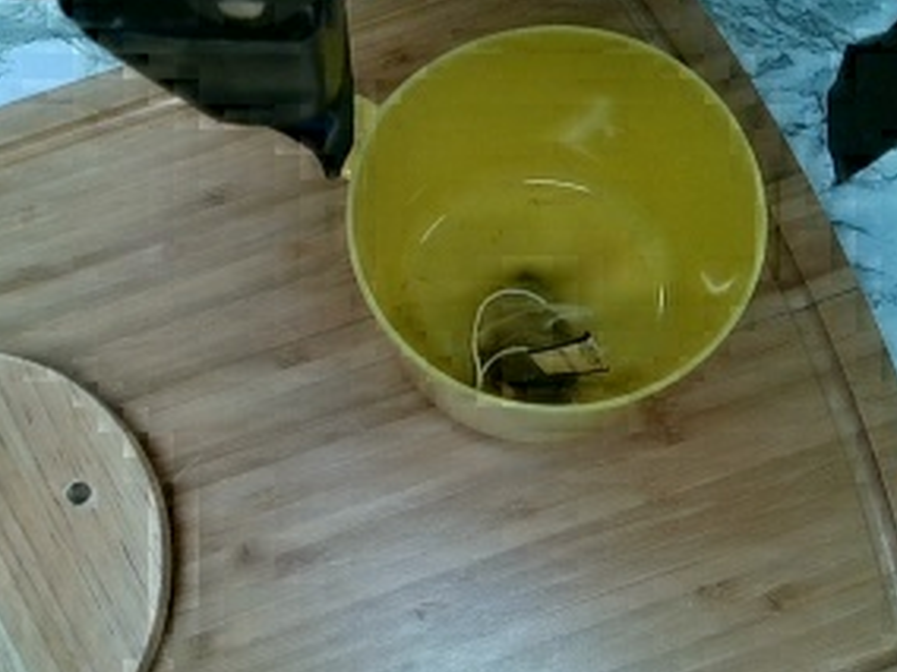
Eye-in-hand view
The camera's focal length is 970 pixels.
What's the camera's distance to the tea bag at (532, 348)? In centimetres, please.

Maybe 31 cm.

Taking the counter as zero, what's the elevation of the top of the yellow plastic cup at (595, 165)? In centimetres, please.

It reaches 10 cm.

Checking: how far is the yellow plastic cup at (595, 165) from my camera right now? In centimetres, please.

Around 31 cm.

